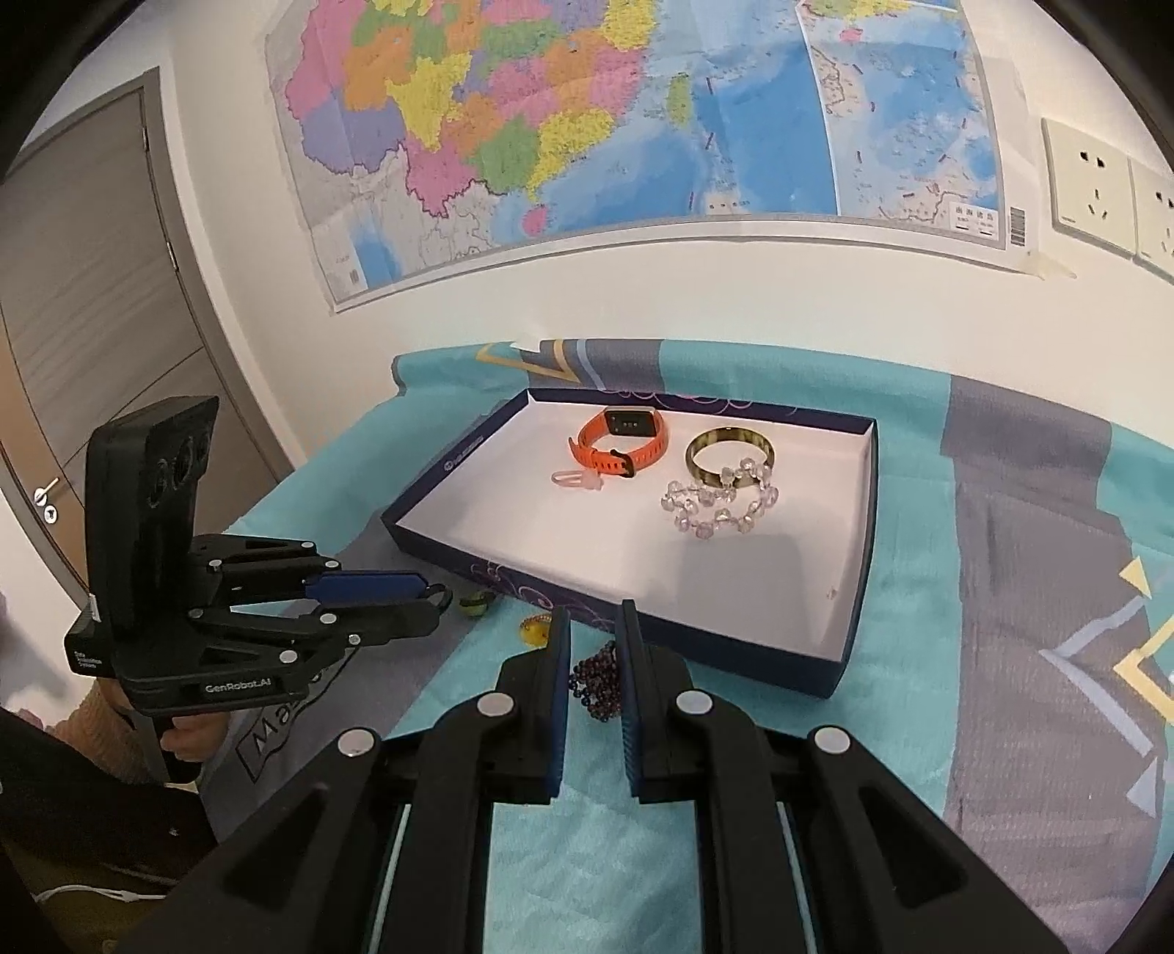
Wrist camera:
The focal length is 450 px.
- Check whether the width of the orange watch at x=621, y=422 is under 100 millimetres. Yes or no?
- Yes
